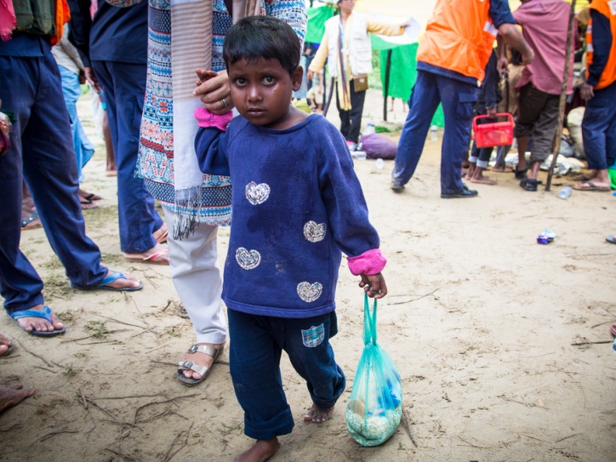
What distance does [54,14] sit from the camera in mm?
2370

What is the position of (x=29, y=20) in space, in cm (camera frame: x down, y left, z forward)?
(-97, 128, 224)

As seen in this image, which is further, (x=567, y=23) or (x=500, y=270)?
(x=567, y=23)

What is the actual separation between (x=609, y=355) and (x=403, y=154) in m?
3.15

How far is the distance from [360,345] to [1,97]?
2.07 m

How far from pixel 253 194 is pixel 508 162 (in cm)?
619

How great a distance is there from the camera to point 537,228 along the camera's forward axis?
433 centimetres

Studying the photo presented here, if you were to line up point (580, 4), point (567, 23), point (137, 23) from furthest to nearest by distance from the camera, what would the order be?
point (580, 4)
point (567, 23)
point (137, 23)

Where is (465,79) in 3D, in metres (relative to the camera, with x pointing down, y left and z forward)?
(-1.44, -1.50, 4.79)

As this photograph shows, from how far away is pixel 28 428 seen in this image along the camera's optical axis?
1.87 m

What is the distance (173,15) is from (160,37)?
0.56 ft

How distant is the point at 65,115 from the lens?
8.65ft

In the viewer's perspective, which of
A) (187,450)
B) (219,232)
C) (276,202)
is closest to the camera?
(276,202)

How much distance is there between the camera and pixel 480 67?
4.87 meters

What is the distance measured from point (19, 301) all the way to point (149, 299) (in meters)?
0.68

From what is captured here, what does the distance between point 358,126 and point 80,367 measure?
5.90 meters

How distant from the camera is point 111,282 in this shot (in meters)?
3.01

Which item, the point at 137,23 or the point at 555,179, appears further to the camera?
the point at 555,179

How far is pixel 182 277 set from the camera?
214cm

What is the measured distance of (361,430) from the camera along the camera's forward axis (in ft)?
5.83

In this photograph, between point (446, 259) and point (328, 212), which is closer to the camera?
point (328, 212)

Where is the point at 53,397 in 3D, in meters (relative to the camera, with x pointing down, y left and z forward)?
(0.70, 1.07, 2.05)

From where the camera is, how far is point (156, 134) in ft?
6.44
